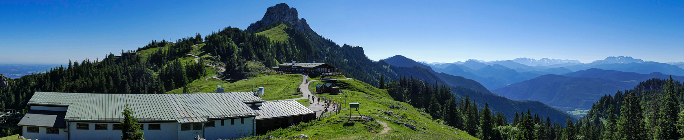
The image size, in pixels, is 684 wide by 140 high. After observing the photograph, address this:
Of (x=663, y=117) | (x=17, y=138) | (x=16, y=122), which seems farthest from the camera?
(x=663, y=117)

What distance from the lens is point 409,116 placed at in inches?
2597

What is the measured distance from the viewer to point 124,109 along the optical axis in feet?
120

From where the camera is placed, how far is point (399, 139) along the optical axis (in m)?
27.3

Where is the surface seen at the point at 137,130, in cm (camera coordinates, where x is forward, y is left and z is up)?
(3185, 2022, -604)

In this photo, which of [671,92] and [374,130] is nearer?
[374,130]

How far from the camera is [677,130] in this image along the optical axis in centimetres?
6536

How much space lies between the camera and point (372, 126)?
1651 inches

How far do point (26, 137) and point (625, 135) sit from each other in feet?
314

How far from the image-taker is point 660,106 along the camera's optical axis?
72.0 metres

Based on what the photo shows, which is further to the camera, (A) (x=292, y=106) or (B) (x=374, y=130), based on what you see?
(A) (x=292, y=106)

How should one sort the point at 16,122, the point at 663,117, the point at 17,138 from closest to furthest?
1. the point at 17,138
2. the point at 16,122
3. the point at 663,117

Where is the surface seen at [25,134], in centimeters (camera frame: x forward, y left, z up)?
(3431, 3518, -728)

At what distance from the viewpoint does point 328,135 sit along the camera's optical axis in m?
35.5

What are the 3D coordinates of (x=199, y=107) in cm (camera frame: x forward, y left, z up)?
(4276, 1852, -491)

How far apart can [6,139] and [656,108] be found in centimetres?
9827

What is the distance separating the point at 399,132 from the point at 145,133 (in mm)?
28487

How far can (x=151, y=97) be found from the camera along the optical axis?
151 ft

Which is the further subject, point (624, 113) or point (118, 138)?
point (624, 113)

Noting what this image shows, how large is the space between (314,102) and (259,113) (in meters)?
23.9

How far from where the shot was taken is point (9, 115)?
3760 cm

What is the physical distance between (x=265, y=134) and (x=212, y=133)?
20.8 feet

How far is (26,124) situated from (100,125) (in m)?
7.75
